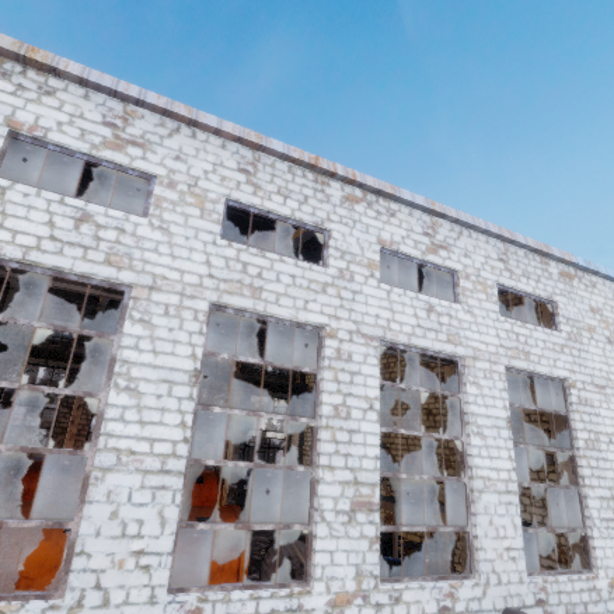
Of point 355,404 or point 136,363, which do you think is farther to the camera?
point 355,404

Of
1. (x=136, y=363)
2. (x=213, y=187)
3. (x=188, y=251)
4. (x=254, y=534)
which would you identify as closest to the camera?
(x=136, y=363)

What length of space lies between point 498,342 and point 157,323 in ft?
32.5

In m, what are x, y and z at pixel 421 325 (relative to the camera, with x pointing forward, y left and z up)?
(12.34, -2.99, -0.43)

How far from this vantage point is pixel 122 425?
8.08 metres

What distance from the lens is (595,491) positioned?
14.4 m

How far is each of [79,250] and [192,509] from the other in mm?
7342

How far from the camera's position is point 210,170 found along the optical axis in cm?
1001

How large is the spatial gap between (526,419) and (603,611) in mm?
5368

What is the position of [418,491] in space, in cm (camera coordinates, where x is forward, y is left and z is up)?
(2071, -467, -773)

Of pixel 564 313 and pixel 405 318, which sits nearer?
pixel 405 318

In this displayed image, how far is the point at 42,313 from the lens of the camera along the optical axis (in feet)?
77.5

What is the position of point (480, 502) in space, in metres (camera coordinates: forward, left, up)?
(12.05, -4.20, -4.71)

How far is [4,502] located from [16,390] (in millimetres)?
15994

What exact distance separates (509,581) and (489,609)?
0.90 metres

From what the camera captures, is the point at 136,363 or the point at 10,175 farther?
the point at 10,175

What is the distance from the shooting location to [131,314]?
334 inches

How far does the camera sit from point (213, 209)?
984 cm

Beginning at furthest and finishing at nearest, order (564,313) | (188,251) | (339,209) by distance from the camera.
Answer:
1. (564,313)
2. (339,209)
3. (188,251)

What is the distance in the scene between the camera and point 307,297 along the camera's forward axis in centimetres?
1067

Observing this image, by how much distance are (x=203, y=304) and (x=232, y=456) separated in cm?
1962

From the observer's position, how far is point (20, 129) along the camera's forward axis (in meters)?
8.01

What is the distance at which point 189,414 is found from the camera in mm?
8739
